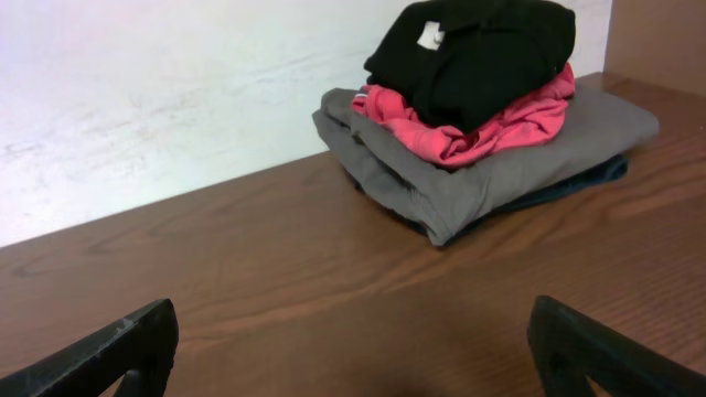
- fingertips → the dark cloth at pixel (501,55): 313 mm.
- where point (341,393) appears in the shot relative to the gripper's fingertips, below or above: Below.
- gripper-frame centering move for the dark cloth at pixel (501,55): 136 mm to the right, 54 mm up.
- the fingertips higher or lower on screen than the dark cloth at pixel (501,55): Lower.
